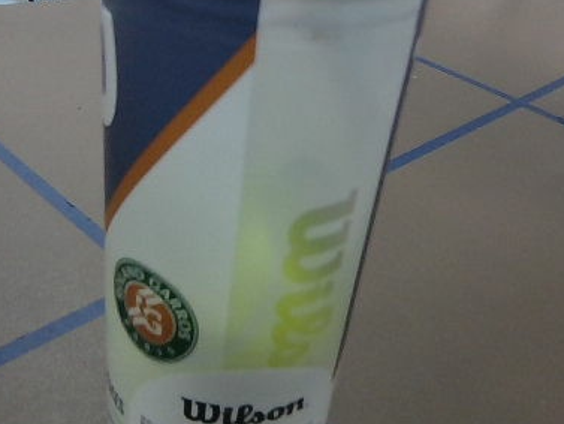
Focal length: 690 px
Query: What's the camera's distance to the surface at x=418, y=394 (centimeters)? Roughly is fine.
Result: 32 cm
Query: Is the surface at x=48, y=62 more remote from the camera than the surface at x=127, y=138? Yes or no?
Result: yes
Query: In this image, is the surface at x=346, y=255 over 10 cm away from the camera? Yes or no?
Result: yes
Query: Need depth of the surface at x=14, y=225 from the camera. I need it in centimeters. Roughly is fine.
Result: 38 cm
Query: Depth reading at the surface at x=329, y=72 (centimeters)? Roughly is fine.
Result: 13 cm
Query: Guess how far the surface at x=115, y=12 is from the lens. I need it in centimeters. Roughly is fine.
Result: 14 cm
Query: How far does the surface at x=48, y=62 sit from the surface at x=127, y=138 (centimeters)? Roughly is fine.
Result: 45 cm
